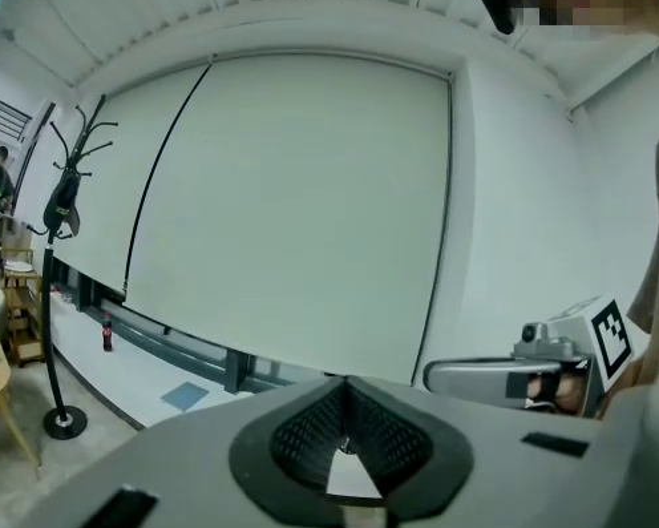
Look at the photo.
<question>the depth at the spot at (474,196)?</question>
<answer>Looks like 69.9cm.</answer>
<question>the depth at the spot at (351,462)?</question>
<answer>Looks like 61.9cm.</answer>
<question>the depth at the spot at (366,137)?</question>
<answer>Looks like 96.2cm.</answer>
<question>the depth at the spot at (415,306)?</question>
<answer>Looks like 86.6cm.</answer>
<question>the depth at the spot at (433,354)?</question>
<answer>Looks like 75.7cm.</answer>
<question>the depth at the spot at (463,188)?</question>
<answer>Looks like 80.4cm.</answer>
